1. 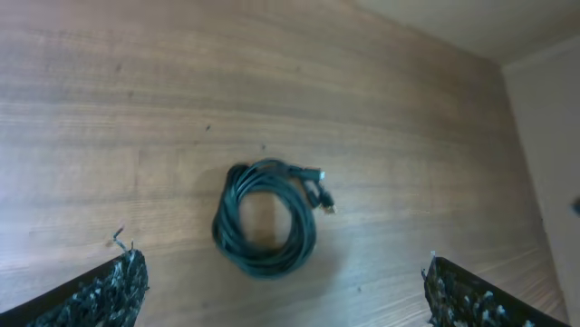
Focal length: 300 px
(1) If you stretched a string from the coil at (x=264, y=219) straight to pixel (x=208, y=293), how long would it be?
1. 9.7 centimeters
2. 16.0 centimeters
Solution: 1. 9.7 centimeters
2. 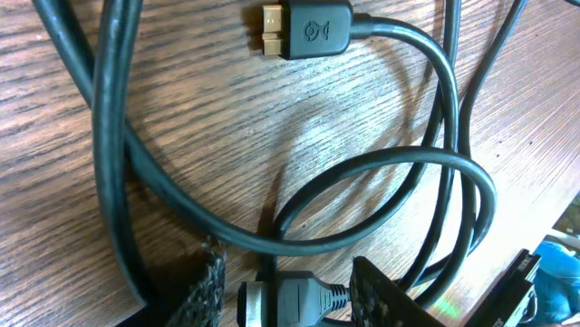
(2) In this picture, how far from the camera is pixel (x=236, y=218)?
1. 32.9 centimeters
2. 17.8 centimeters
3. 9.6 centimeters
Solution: 3. 9.6 centimeters
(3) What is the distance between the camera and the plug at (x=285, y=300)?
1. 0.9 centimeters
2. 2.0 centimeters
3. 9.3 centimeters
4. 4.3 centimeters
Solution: 3. 9.3 centimeters
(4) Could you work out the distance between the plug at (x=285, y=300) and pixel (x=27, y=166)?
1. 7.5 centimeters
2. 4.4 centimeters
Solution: 1. 7.5 centimeters
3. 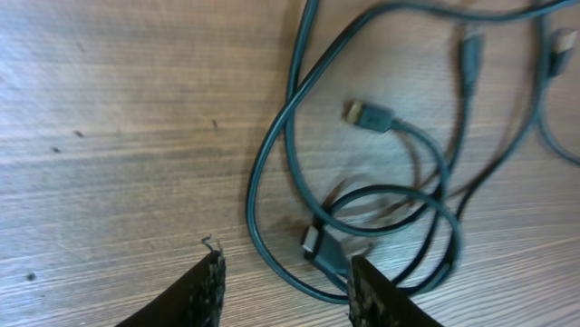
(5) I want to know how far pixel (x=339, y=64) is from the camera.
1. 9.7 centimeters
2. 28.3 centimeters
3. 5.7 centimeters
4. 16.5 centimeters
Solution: 4. 16.5 centimeters
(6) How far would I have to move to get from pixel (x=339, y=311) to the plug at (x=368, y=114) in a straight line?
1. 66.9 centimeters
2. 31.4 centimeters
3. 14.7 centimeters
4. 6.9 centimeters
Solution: 3. 14.7 centimeters
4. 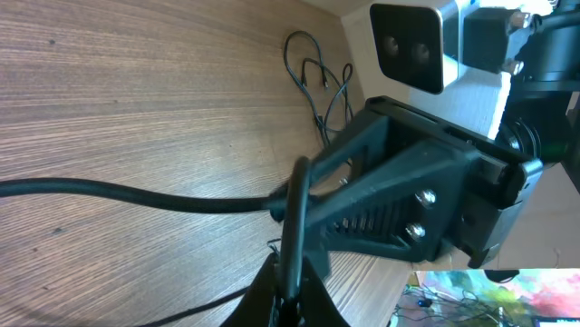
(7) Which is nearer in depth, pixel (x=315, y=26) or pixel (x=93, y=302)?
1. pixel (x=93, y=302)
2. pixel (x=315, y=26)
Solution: 1. pixel (x=93, y=302)
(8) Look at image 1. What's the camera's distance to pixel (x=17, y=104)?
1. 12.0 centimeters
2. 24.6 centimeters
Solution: 2. 24.6 centimeters
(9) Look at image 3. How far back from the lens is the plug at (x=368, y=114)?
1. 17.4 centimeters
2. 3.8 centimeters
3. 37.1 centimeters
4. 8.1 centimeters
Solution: 1. 17.4 centimeters
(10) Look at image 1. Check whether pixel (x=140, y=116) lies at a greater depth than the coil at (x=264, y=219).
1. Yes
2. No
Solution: 2. No
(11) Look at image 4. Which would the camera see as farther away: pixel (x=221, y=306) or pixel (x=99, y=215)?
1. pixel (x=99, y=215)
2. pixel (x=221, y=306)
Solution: 2. pixel (x=221, y=306)
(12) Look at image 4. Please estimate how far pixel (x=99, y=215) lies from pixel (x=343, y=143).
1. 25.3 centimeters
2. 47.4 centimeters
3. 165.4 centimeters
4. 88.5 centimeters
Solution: 1. 25.3 centimeters
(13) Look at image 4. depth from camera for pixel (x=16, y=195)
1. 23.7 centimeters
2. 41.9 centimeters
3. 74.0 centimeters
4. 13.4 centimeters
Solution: 1. 23.7 centimeters
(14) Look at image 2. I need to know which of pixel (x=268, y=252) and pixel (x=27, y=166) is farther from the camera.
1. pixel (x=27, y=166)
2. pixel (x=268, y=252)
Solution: 2. pixel (x=268, y=252)
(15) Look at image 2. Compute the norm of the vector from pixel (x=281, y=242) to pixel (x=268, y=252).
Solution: 0.5 centimeters
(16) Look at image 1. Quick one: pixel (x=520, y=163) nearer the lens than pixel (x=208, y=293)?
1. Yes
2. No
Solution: 2. No
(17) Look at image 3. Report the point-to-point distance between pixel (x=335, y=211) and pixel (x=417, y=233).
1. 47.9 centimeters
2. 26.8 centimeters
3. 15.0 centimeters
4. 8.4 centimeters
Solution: 4. 8.4 centimeters
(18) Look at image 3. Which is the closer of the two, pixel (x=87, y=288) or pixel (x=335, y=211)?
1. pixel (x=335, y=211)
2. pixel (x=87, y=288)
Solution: 2. pixel (x=87, y=288)
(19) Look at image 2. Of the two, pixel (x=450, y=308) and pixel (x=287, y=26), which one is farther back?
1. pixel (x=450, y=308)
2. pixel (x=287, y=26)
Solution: 1. pixel (x=450, y=308)
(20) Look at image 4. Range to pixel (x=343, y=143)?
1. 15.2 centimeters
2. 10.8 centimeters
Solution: 1. 15.2 centimeters
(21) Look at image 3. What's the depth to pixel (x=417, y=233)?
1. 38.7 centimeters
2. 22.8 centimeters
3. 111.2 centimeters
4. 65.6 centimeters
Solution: 2. 22.8 centimeters
